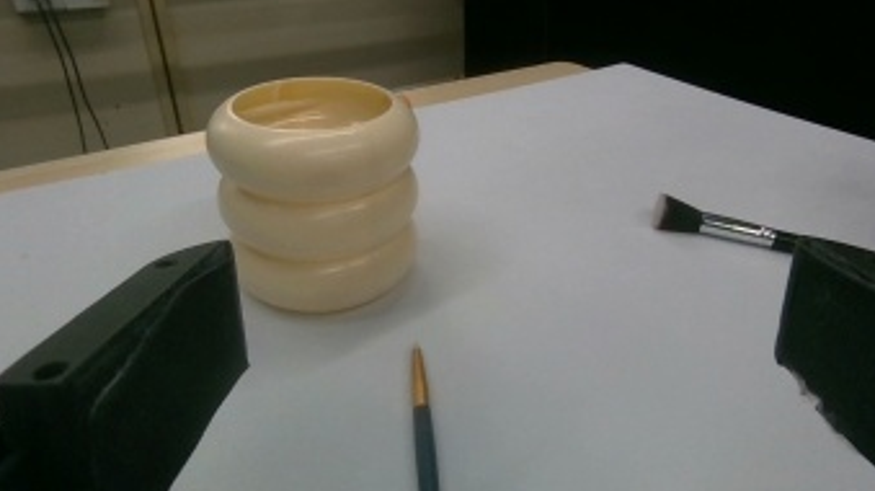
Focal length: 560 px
How about the cream ribbed holder, does it exceed 60 mm across? Return a boolean.
true

Is the pencil farther from the camera than the thin brush, or is it the other way around? Answer in a sentence.
Given the pencil and the thin brush, the farther one from the lens is the thin brush.

How far is the cream ribbed holder from where the picture was taken? Roughly is fine. Answer in a sentence.
The cream ribbed holder has a depth from the camera of 243 mm.

